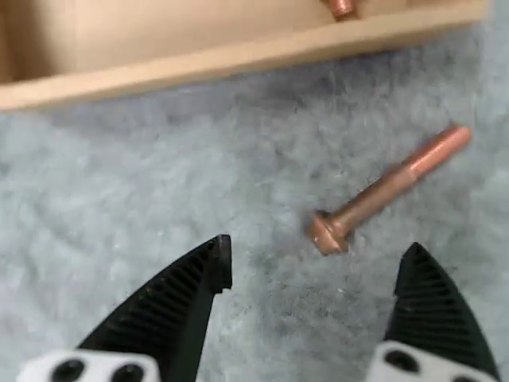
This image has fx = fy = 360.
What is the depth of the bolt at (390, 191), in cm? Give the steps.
Actual size ~ 7.1 cm
Opposite edges: (313, 241), (466, 143)
Apparent size = sqrt((466 - 313)**2 + (241 - 143)**2) = 182 px
Distance from the camera = focal length * actual size / apparent size = 360 * 7.1 / 182 = 14.0 cm
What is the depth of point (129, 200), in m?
0.143
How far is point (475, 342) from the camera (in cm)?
8.1
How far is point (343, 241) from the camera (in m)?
0.143
